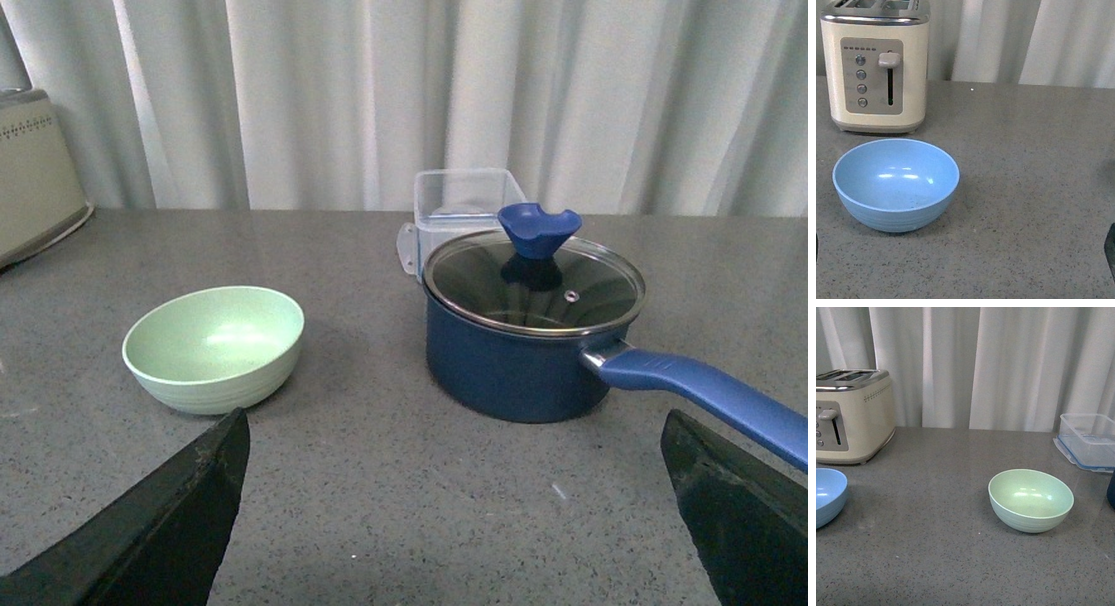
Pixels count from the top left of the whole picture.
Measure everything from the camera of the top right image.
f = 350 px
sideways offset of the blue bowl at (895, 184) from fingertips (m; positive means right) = -0.046
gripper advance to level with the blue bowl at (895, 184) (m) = 0.281
